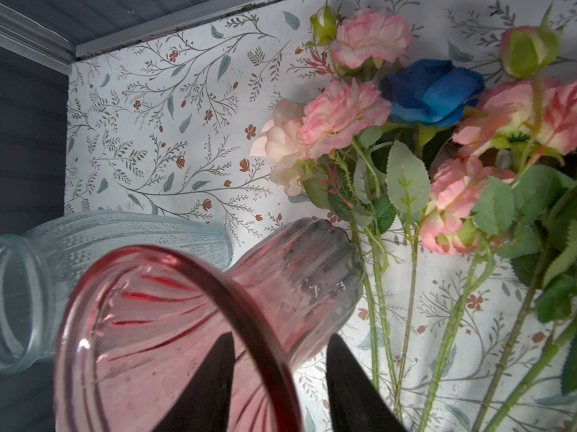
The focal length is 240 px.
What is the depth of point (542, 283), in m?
0.18
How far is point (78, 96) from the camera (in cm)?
44.3
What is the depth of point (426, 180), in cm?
18.5
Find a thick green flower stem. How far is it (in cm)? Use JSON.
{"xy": [551, 351], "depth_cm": 19.0}
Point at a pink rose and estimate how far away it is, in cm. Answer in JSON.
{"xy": [374, 34], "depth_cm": 19.7}
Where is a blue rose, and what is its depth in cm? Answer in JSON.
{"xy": [429, 92], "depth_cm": 18.0}
